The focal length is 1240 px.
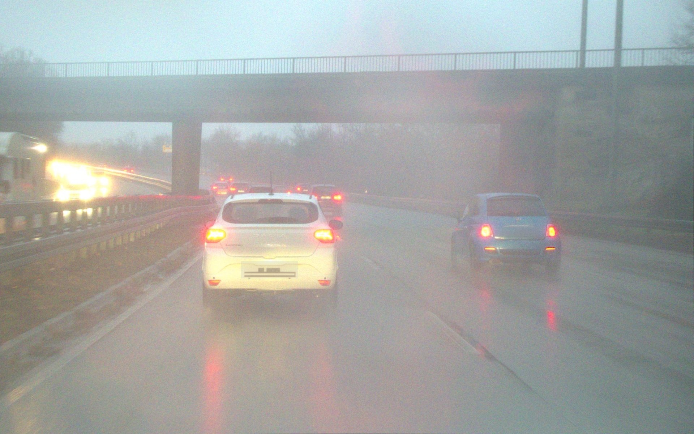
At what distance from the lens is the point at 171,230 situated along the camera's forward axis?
47.2 ft

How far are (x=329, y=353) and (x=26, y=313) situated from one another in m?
3.67

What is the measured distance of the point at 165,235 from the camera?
568 inches

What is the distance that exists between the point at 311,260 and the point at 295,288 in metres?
0.37

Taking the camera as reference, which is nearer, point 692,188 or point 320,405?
point 320,405

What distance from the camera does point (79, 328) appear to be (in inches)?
494

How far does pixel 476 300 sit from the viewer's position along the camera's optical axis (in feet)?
69.8

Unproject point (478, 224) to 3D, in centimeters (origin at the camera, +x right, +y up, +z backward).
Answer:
(230, -20, -2139)

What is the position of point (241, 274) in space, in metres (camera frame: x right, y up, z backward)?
(-1.21, -0.72, -14.48)

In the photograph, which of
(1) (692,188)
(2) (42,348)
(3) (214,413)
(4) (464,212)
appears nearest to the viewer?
(2) (42,348)

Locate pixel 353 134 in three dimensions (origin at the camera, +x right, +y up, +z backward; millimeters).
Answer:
(107, 911, -14608)

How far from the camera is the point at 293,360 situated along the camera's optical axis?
47.3ft

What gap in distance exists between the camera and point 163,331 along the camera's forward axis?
47.3ft

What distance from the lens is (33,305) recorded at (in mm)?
14744

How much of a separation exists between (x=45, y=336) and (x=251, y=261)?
2.94 m

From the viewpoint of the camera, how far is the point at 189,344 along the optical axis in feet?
47.5

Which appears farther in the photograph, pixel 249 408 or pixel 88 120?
pixel 249 408

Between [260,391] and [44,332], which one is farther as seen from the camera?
[260,391]

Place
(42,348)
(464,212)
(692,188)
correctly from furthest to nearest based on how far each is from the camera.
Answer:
(692,188)
(464,212)
(42,348)

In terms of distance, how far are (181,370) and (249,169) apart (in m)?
2.46

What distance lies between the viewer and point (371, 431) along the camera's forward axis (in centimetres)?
791

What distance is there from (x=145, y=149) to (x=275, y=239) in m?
2.52

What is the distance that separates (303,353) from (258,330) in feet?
1.90
